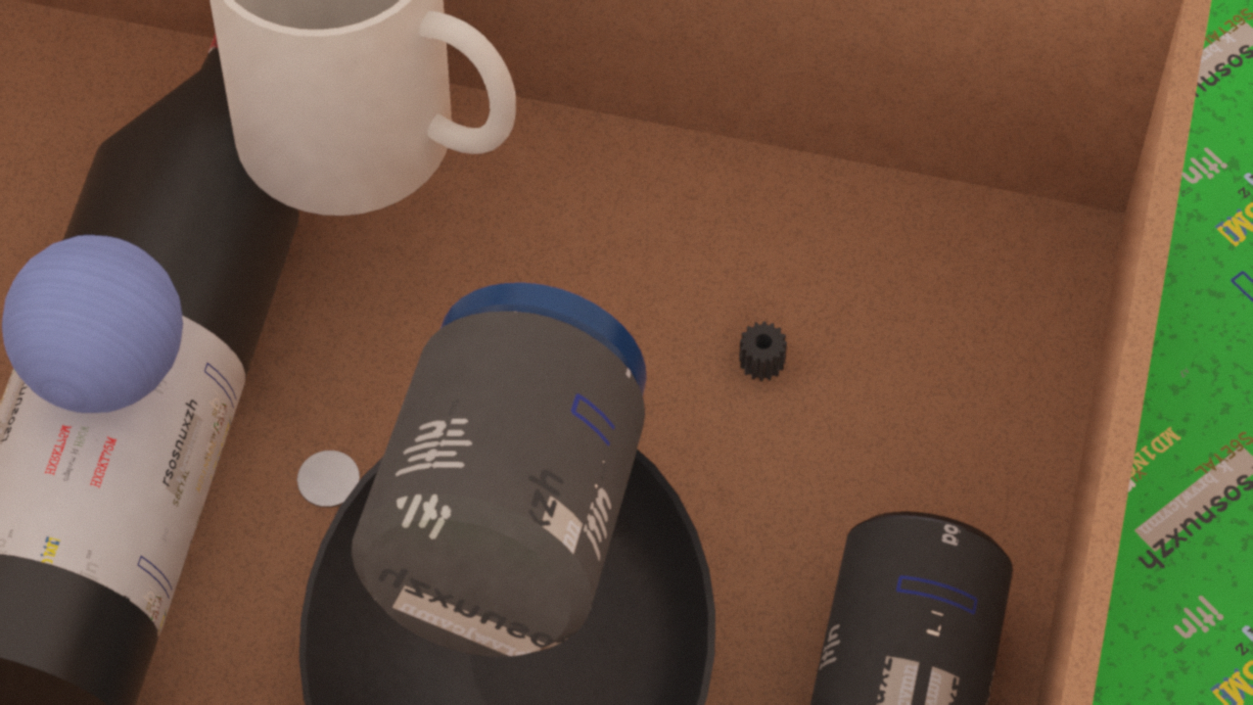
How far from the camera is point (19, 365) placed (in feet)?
3.516

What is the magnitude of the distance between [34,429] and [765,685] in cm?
30.1

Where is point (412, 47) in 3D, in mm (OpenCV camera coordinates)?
(-80, -115, 1092)

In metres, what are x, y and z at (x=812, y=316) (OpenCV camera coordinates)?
(0.079, -0.015, 1.226)

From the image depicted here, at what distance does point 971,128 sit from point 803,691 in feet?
0.824

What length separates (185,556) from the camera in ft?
3.726

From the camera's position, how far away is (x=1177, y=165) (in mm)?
1063

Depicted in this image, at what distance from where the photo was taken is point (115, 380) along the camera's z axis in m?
1.065

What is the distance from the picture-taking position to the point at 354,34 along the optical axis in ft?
3.490

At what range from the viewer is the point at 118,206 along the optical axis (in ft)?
3.790

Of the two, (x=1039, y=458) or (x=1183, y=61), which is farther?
(x=1039, y=458)

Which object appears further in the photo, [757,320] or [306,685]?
[757,320]

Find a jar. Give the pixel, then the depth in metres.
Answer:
(505, 472), 0.973 metres

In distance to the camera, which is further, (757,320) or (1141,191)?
(757,320)

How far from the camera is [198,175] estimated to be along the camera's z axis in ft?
3.808

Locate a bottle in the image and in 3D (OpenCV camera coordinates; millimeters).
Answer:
(156, 454), at (-180, 39, 1113)

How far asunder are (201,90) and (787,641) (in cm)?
33.0

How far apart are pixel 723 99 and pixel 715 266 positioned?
0.072 metres

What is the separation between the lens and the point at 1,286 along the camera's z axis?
123.7 cm
